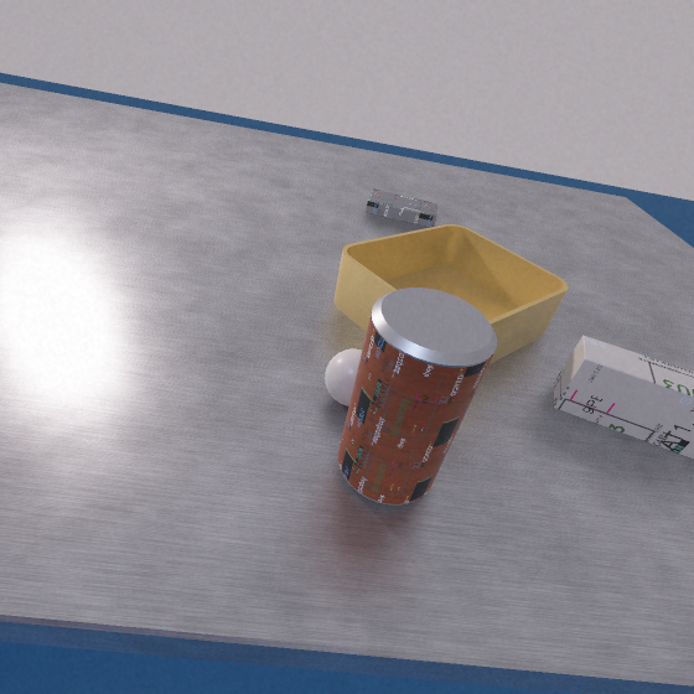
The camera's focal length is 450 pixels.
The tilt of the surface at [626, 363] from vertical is 90°.
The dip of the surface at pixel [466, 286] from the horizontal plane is 0°.
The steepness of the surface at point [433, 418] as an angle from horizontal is 90°.
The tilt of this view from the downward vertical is 53°.
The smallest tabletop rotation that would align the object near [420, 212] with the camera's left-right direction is 11°.
